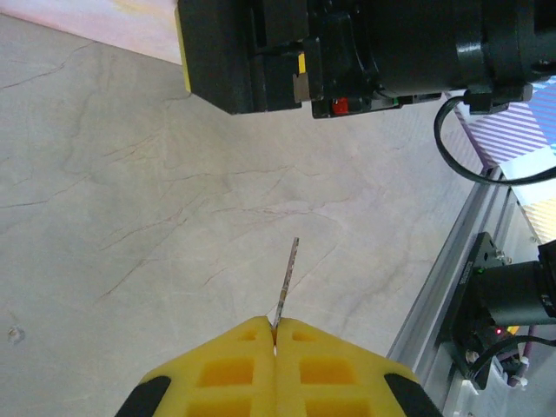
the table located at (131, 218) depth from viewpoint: 6.8 inches
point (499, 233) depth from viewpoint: 19.3 inches
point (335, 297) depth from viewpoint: 9.7 inches
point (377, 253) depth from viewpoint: 11.6 inches
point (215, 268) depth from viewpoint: 7.6 inches
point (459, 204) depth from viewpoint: 17.3 inches
